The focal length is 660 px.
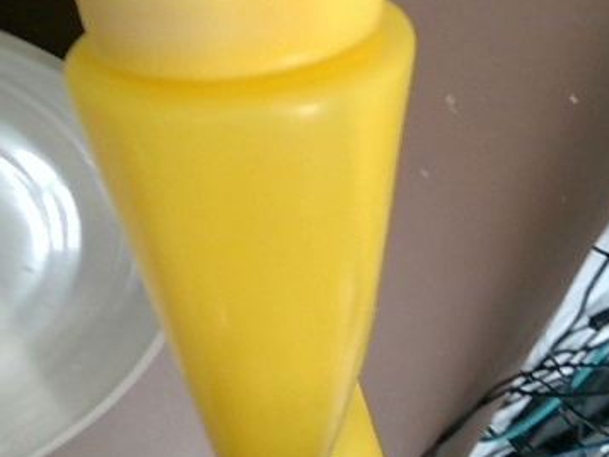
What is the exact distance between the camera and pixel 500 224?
408mm

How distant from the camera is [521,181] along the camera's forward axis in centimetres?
38.6

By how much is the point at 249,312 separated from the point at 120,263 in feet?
0.55

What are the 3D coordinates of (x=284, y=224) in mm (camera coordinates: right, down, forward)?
(-2, 0, 75)

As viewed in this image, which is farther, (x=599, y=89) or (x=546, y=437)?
(x=546, y=437)

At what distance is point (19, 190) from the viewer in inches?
7.98

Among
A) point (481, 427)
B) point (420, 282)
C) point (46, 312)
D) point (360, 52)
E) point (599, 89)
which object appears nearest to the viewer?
point (360, 52)

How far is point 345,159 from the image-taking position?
73 mm

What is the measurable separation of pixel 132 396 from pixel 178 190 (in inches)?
10.66

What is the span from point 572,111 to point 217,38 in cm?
33.9

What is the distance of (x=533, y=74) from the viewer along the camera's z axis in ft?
1.05

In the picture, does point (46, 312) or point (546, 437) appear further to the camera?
point (546, 437)

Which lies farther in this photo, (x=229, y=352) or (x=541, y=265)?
(x=541, y=265)

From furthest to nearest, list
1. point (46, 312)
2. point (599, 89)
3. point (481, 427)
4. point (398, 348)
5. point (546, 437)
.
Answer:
point (546, 437) → point (481, 427) → point (398, 348) → point (599, 89) → point (46, 312)

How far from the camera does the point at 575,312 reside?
61.2cm

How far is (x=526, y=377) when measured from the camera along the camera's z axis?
0.66m

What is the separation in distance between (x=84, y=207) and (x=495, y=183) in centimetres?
23.7

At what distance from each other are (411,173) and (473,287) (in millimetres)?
158

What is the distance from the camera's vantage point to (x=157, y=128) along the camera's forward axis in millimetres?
70

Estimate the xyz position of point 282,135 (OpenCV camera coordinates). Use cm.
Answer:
(-0.2, -1.0, 6.9)

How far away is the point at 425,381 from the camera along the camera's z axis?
1.722 feet

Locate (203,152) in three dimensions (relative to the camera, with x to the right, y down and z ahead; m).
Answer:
(-0.010, -0.008, 0.070)
